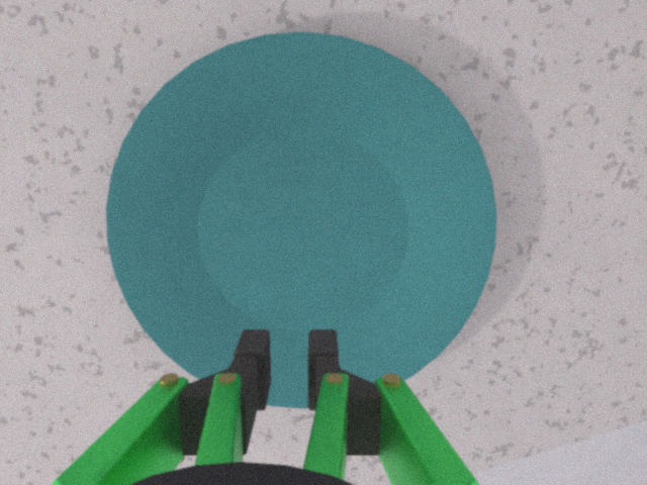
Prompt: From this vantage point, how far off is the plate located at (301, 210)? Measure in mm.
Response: 259

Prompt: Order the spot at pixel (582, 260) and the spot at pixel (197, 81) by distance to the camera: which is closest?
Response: spot at pixel (197, 81)

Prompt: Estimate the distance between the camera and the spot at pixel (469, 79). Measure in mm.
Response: 244

